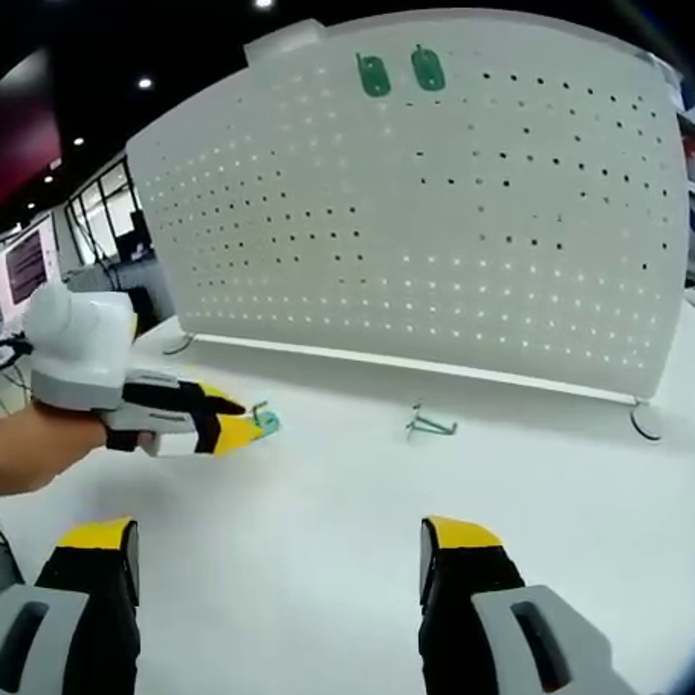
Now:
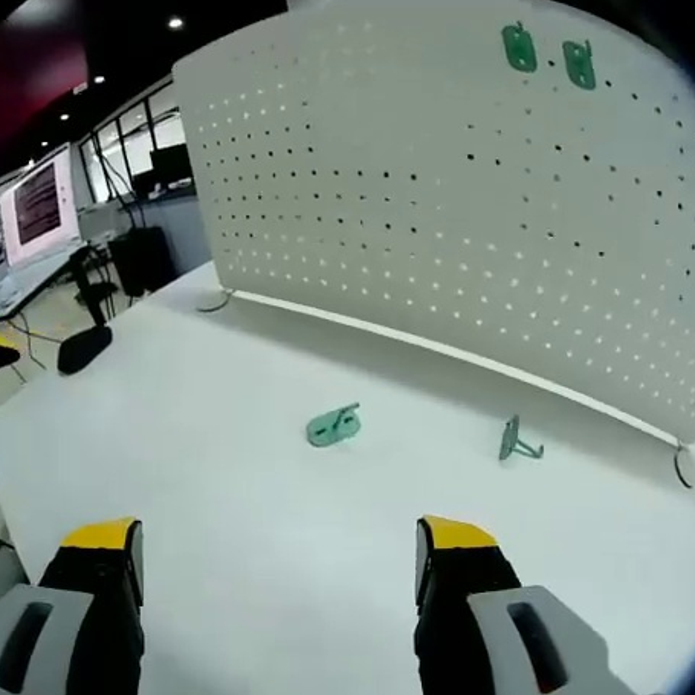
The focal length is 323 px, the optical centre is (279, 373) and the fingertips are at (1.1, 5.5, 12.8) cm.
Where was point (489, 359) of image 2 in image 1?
[444, 364]
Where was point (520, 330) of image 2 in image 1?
[471, 331]
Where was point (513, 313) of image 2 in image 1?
[463, 316]
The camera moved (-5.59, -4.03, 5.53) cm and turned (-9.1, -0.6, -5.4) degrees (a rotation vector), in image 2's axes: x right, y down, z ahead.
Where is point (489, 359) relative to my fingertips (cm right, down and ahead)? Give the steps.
Match in image 1: (444, 364)
Lens distortion: too large to triangulate
Depth ~ 28.3 cm
Right of the camera ~ 21.6 cm
Down from the camera ~ -1.4 cm
From the fingertips = (right, down, depth) - fingertips = (21.6, -1.4, 28.3) - (1.1, 5.5, 12.8) = (20.5, -6.9, 15.5) cm
Is that point where the fingertips would close? no
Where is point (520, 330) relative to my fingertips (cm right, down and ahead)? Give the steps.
Match in image 1: (471, 331)
Lens distortion: too large to triangulate
Depth ~ 24.4 cm
Right of the camera ~ 22.9 cm
Down from the camera ~ -4.0 cm
From the fingertips = (right, down, depth) - fingertips = (22.9, -4.0, 24.4) - (1.1, 5.5, 12.8) = (21.8, -9.5, 11.6) cm
Is that point where the fingertips would close? no
